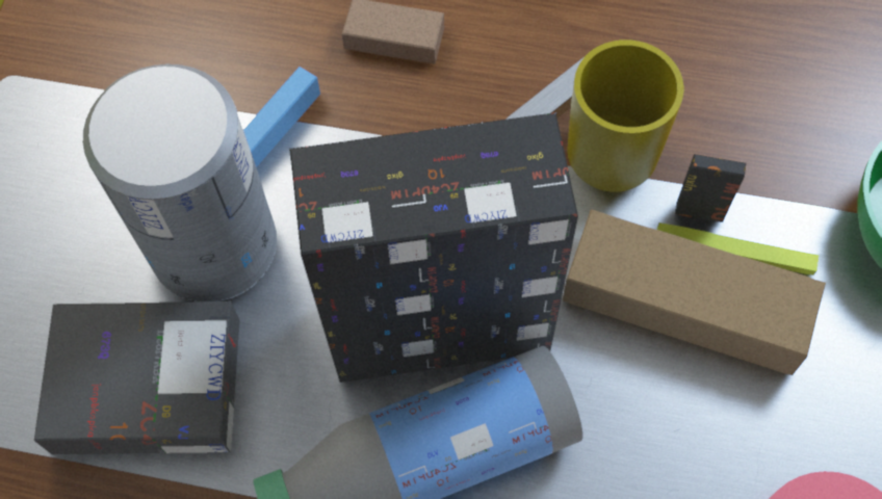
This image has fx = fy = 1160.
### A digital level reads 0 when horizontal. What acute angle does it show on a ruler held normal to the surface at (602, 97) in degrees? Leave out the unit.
2

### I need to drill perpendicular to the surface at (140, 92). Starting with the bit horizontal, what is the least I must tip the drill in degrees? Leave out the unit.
90

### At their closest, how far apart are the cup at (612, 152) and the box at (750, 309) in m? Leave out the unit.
0.026

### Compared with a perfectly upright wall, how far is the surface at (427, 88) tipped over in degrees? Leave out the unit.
90

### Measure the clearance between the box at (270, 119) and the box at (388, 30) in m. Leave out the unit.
0.031

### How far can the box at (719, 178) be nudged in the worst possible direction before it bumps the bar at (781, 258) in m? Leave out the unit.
0.009

